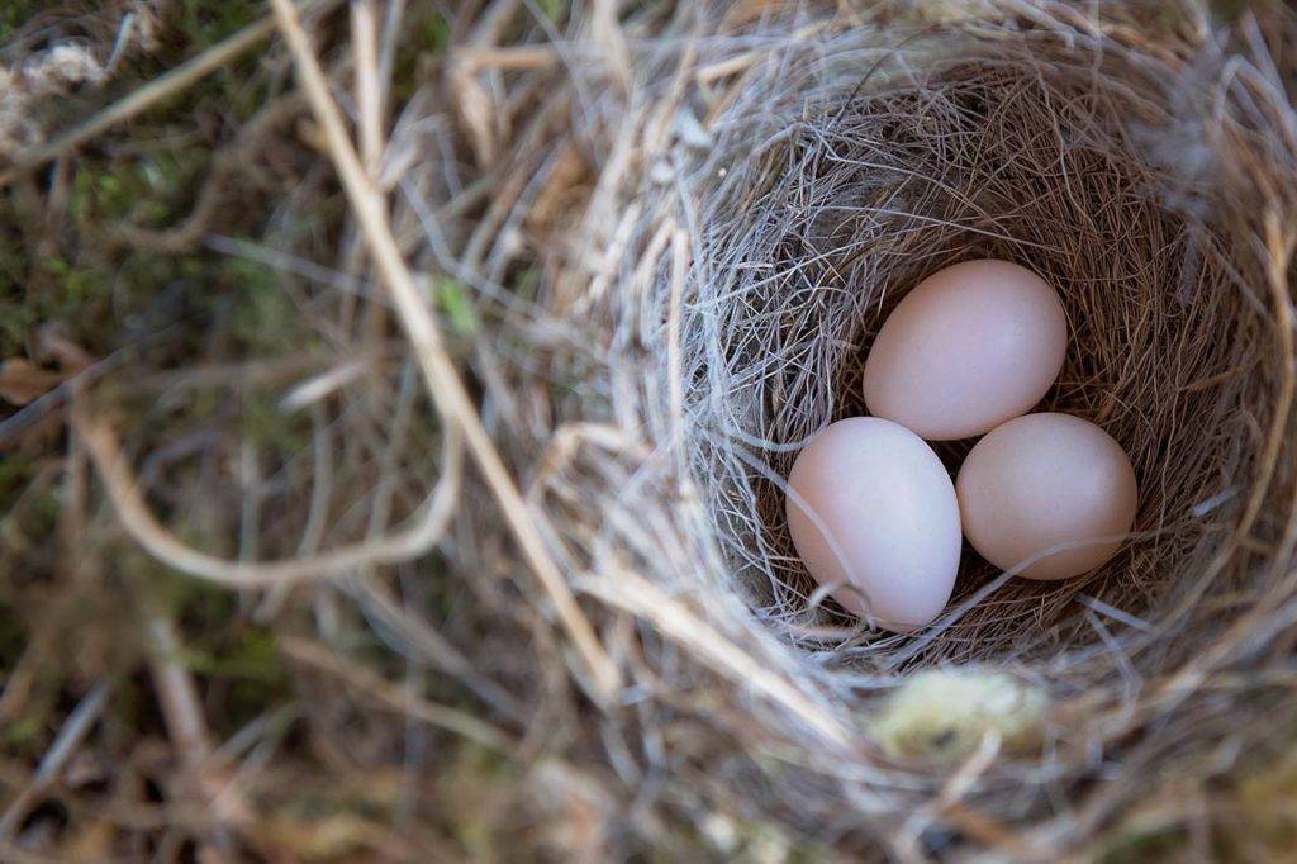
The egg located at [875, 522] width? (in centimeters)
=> 1.4 centimeters.
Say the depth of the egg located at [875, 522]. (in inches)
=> 4.3 inches.
